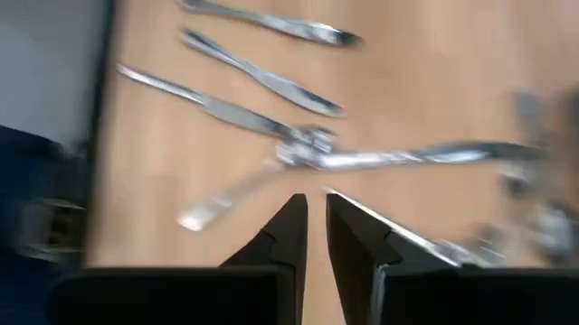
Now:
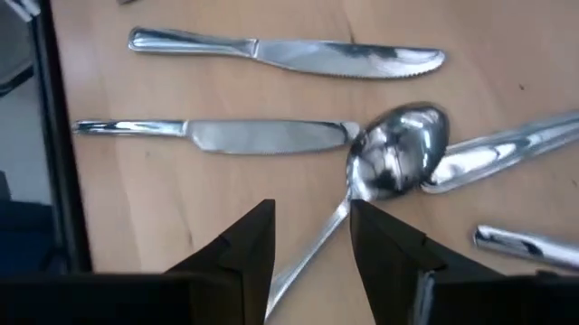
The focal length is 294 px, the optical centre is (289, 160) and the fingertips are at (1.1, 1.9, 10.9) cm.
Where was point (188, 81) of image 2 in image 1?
[210, 72]
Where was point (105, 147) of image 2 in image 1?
[136, 90]
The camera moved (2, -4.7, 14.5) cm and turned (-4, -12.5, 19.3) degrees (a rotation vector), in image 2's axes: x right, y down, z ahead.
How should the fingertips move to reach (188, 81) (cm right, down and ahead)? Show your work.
In image 1: (210, 72)
Lens distortion: small
Corrected for the turn = (210, 72) rotated by (4, 12.5, -19.3) degrees = (247, 74)
Shift in x = 247 - 188 = 59 px
Pixels from centre = 247 - 289 = -42 px
Depth = (focal length * move right - pixels from centre * move ahead) / shift = (294 * 2 - (-42) * 14.5) / 59 = (588 - (-609)) / 59 = 1197 / 59 = 20.3 cm
Right of the camera = (x - centre x) * depth / focal length = (188 - 289) * 20.3 / 294 = -7.0 cm
Down from the camera = (y - centre y) * depth / focal length = (81 - 160) * 20.3 / 294 = -5.5 cm
From the fingertips = (right, down, depth) - fingertips = (-7.0, -5.5, 20.3) - (1.1, 1.9, 10.9) = (-8.1, -7.4, 9.4) cm
Between the fingers? no
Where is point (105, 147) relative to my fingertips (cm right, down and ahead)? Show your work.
In image 1: (136, 90)
Lens distortion: small
Corrected for the turn = (136, 90) rotated by (4, 12.5, -19.3) degrees = (192, 116)
Shift in x = 192 - 105 = 87 px
Pixels from centre = 192 - 289 = -97 px
Depth = (focal length * move right - pixels from centre * move ahead) / shift = (294 * 2 - (-97) * 14.5) / 87 = (588 - (-1406.5)) / 87 = 1994.5 / 87 = 22.9 cm
Right of the camera = (x - centre x) * depth / focal length = (105 - 289) * 22.9 / 294 = -14.3 cm
Down from the camera = (y - centre y) * depth / focal length = (147 - 160) * 22.9 / 294 = -1.0 cm
From the fingertips = (right, down, depth) - fingertips = (-14.3, -1.0, 22.9) - (1.1, 1.9, 10.9) = (-15.4, -2.9, 12.0) cm
Between the fingers? no
